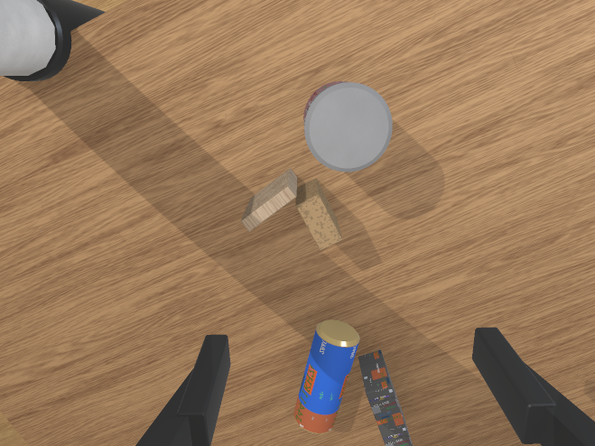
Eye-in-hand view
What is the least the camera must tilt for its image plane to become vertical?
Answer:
72 degrees
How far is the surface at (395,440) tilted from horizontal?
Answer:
0 degrees
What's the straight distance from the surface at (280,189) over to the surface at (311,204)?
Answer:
3.3 cm
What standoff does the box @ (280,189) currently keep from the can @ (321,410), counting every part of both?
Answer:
15.6 cm
